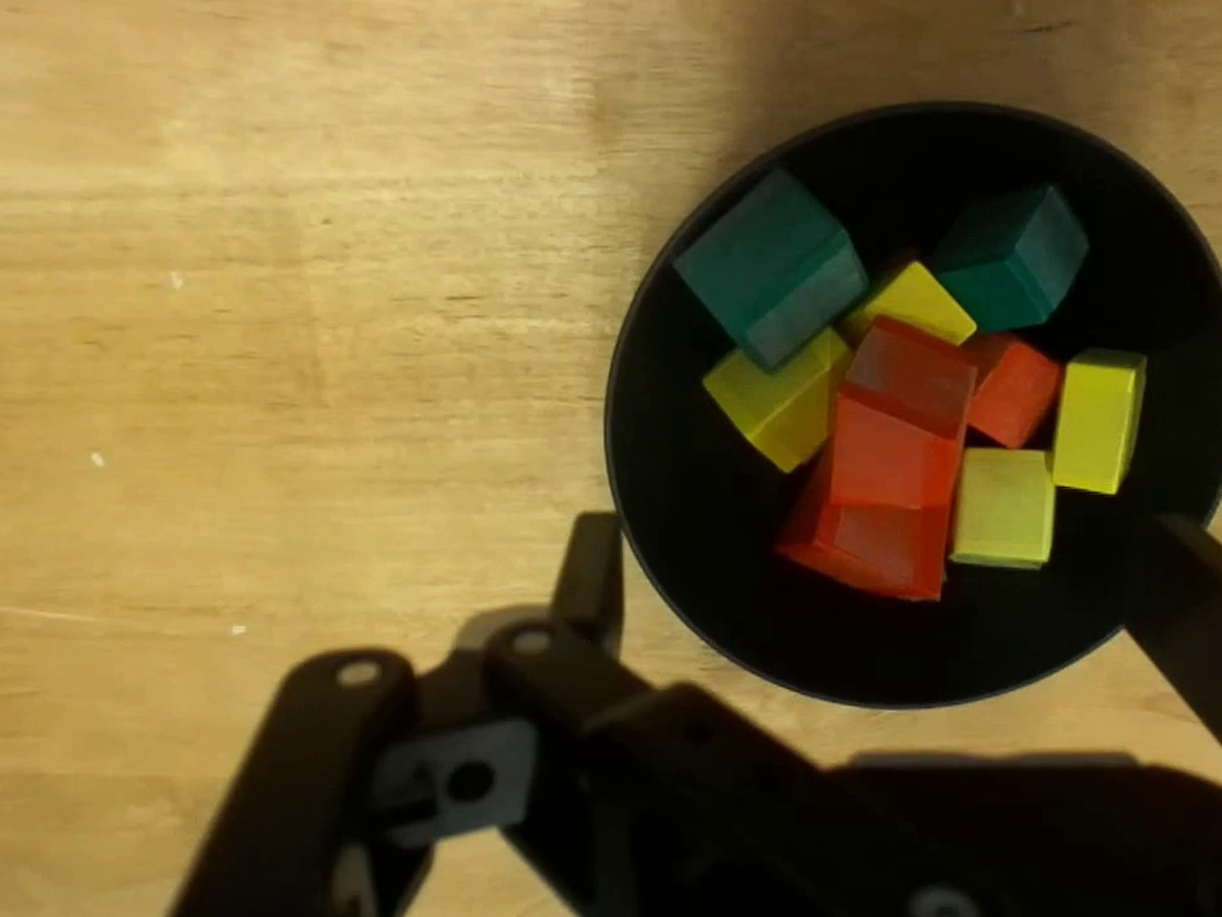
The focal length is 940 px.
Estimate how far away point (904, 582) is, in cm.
28.2
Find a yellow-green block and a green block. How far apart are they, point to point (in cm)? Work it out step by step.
Yellow-green block: pixel (1006, 487), depth ~ 29.0 cm
Green block: pixel (771, 272), depth ~ 24.8 cm
Difference in the image plane ~ 9.4 cm
Depth difference = 29.0 - 24.8 = 4.2 cm
Straight-line distance = sqrt(difference in the image plane**2 + depth difference**2) = sqrt(9.4**2 + 4.2**2) = 10.3 cm
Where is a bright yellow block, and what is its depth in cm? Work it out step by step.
Location: (778, 403)
Opposite edges: (741, 431), (841, 338)
Size in the image = sqrt((841 - 741)**2 + (431 - 338)**2) = 137 px
True size ~ 4.0 cm
Depth = focal length * true size / size in the image = 940 * 4.0 / 137 = 27.4 cm
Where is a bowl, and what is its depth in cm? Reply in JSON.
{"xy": [898, 165], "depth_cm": 27.6}
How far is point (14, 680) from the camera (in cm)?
36.2
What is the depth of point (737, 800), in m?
0.081
